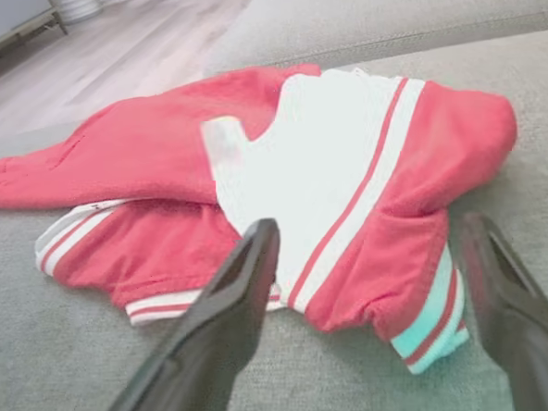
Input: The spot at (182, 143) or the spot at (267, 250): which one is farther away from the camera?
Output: The spot at (182, 143).
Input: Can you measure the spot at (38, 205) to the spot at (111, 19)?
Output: 302.9 centimeters.
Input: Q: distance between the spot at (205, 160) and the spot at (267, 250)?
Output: 16.7 centimeters.
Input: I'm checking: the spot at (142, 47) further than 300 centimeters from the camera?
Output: No.
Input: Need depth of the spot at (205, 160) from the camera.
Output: 25.9 centimeters.
